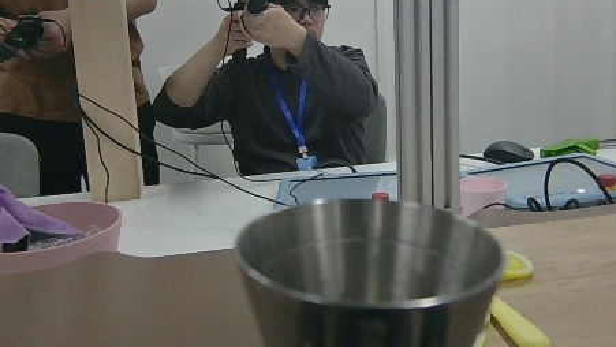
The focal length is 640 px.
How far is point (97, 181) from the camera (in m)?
1.213
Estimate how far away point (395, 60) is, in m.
0.663
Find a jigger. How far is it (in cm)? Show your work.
Location: (343, 325)
Edges: (257, 322), (482, 322)
Size in the image = 482 - 257 = 225 px
True size ≈ 6.7 cm
Distance from the camera = focal length · true size / size in the image = 640 · 6.7 / 225 = 19.1 cm
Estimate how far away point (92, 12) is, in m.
1.174
